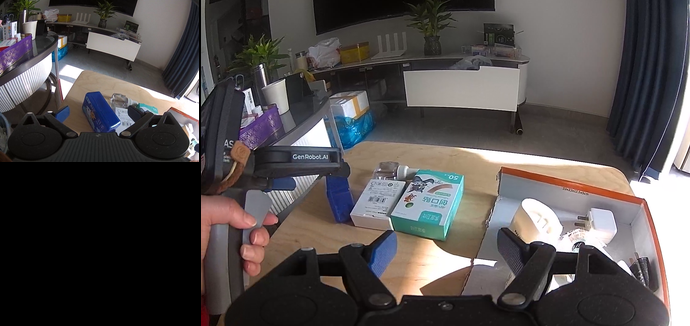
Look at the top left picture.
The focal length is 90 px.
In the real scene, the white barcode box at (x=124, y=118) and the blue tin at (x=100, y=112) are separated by 0.063 meters, point to point.
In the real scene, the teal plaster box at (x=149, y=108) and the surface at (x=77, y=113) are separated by 0.171 meters, point to point.
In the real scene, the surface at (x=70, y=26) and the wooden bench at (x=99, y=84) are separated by 0.954 meters, point to point.
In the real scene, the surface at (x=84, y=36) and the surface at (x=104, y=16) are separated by 0.358 meters, point to point.
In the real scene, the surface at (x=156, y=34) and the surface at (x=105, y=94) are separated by 1.253 meters, point to point.
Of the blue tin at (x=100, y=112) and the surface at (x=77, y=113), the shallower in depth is the blue tin at (x=100, y=112).
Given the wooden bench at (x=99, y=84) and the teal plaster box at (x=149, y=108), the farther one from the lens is the wooden bench.
